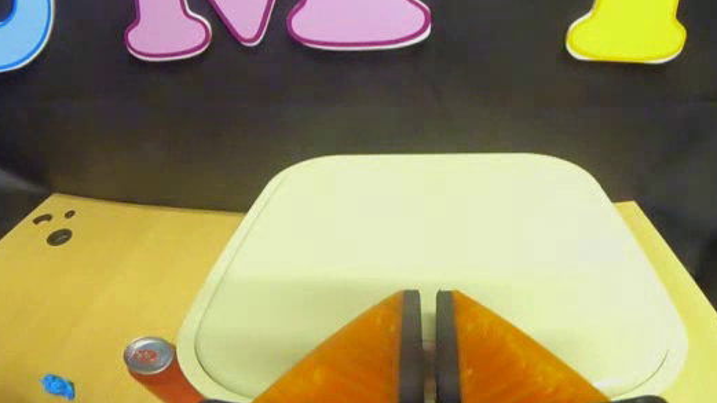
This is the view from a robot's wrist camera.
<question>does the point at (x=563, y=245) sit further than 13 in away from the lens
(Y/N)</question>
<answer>N</answer>
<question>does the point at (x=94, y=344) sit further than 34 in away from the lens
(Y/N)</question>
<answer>N</answer>
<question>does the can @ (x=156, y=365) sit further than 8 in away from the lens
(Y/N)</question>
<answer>Y</answer>
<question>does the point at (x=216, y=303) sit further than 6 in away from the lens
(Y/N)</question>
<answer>Y</answer>
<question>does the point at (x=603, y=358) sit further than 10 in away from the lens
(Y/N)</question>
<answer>N</answer>
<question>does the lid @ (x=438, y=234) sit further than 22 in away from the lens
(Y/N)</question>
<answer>N</answer>
